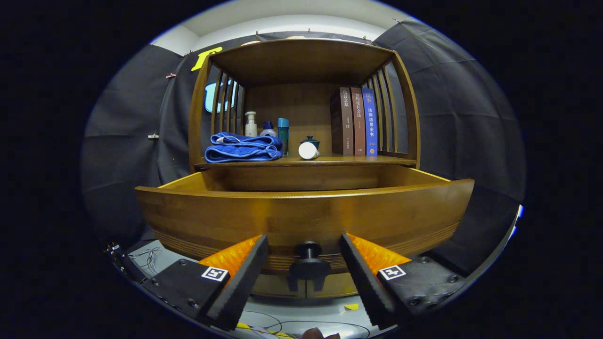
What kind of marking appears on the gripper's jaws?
Each jaw bears a square black-and-white marker.
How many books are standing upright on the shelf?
Three books
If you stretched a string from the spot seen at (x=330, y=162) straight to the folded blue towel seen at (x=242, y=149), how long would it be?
roughly 0.194 metres
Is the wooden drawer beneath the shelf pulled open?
Yes, the wooden drawer is pulled open.
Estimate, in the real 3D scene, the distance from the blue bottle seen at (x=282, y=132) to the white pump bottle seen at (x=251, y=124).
roughly 0.122 metres
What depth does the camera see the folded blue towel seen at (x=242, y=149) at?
roughly 0.320 metres
